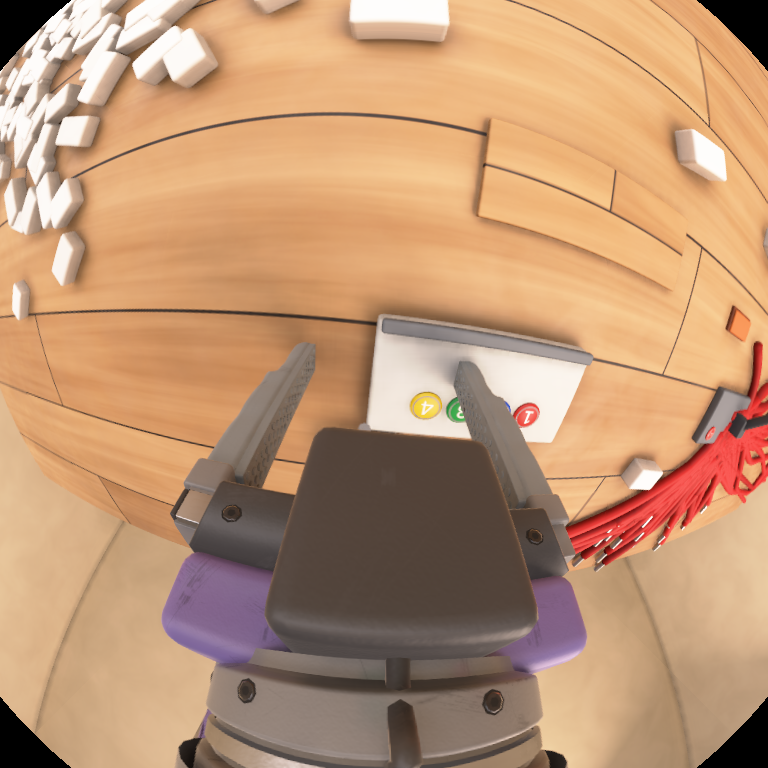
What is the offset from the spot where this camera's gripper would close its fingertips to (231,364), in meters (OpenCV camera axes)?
(-0.105, -0.002, 0.016)

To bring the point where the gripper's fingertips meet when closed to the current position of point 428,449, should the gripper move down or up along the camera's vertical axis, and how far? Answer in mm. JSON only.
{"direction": "down", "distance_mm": 22}

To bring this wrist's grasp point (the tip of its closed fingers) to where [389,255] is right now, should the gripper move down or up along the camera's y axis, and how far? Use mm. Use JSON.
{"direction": "up", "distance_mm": 58}

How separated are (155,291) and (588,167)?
0.286 metres

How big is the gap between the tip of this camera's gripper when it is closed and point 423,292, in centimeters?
4.6

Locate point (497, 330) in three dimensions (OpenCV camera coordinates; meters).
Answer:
(0.068, -0.032, 0.168)

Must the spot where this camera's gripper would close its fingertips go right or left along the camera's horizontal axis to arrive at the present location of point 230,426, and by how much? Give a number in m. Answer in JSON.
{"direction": "left", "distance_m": 0.054}

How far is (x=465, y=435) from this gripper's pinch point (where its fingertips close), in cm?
7.4

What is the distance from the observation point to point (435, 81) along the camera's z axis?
9.9 cm

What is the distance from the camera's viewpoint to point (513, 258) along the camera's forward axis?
0.487 ft

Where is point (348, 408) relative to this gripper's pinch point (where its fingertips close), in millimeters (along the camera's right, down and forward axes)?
(-25, 27, 32)

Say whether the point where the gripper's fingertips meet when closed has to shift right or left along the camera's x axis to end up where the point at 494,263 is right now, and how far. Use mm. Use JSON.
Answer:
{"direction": "right", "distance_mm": 61}

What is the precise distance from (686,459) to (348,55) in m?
0.524

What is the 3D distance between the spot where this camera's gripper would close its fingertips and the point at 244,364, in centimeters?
9.6

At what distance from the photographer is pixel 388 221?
0.142m

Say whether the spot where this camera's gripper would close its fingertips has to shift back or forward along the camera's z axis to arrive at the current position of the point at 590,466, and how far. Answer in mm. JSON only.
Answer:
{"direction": "forward", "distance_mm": 63}

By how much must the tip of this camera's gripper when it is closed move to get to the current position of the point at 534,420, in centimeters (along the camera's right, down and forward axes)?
(10.0, 3.6, 1.5)

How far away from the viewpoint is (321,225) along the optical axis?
14.3 centimetres

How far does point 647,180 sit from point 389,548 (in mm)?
248

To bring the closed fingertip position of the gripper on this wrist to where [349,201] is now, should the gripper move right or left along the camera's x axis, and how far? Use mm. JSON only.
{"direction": "left", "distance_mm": 20}
